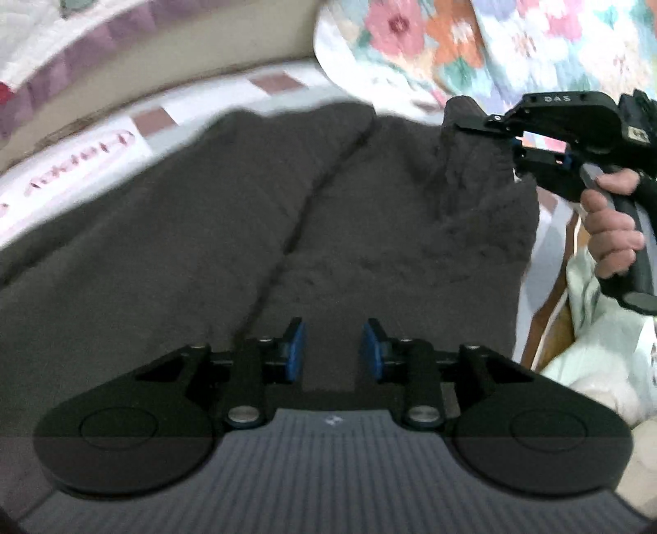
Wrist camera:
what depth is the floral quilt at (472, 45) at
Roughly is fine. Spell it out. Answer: forty-three centimetres
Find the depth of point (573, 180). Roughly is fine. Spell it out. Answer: twenty centimetres
